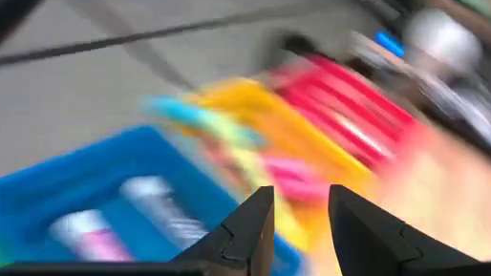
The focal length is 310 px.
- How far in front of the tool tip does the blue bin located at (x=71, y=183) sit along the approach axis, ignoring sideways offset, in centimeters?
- 7.7 cm
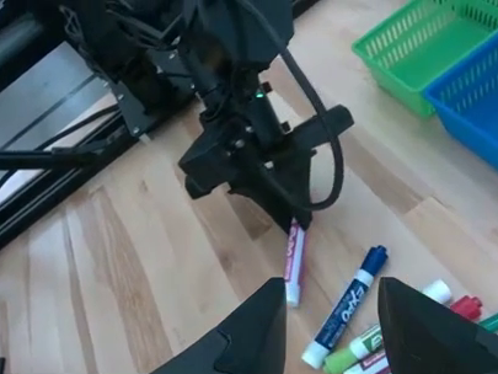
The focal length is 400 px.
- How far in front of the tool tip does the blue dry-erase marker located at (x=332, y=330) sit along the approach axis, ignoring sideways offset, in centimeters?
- 19.0 cm
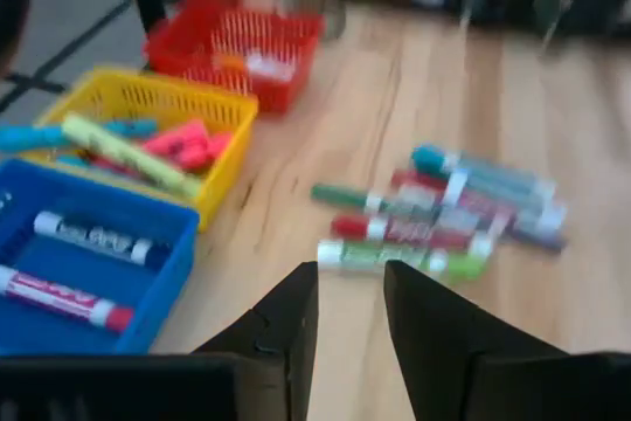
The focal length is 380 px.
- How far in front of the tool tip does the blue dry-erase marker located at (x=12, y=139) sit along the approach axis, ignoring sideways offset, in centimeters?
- 16.2 cm
